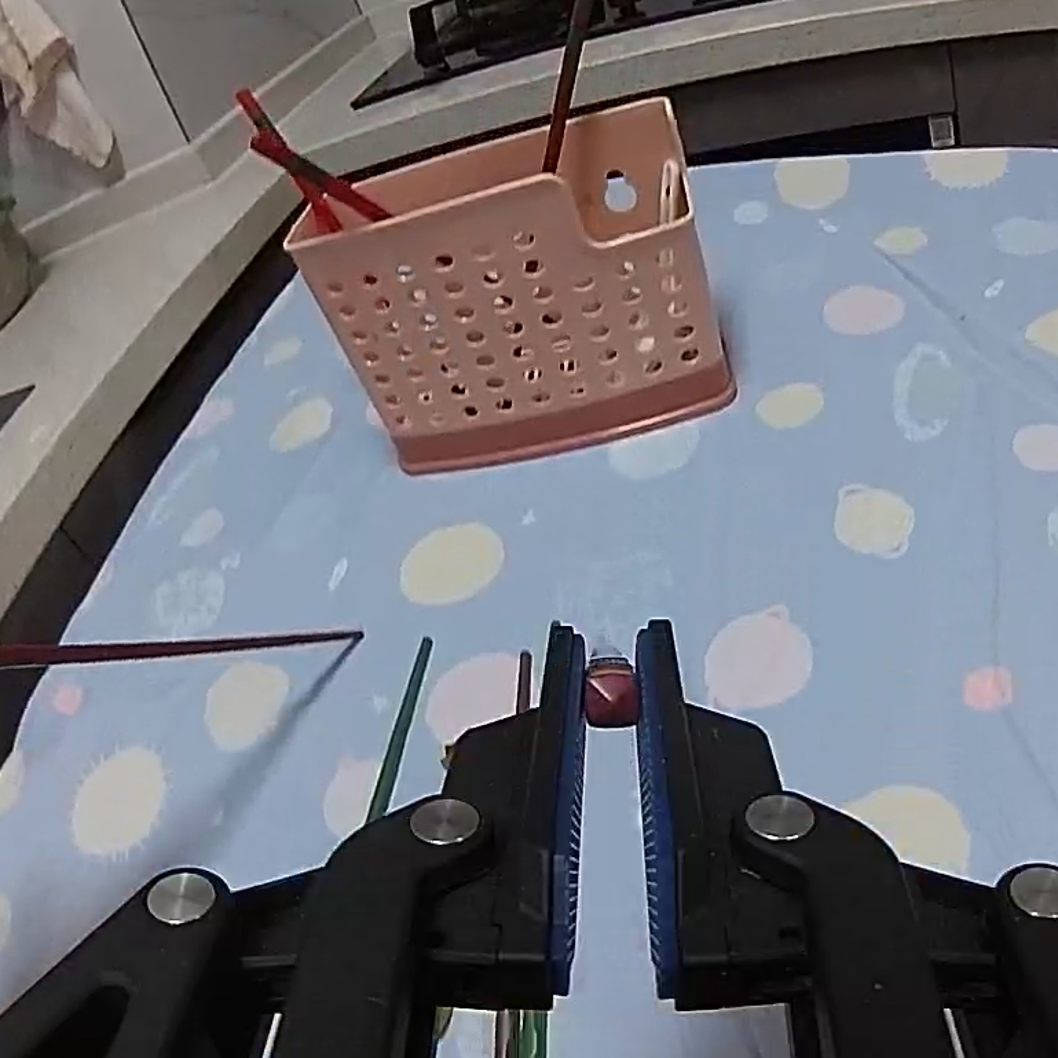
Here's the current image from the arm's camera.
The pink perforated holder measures 17.9 centimetres across.
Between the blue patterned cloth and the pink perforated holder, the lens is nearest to the blue patterned cloth.
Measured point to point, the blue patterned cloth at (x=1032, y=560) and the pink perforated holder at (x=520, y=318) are 24.7 centimetres apart.
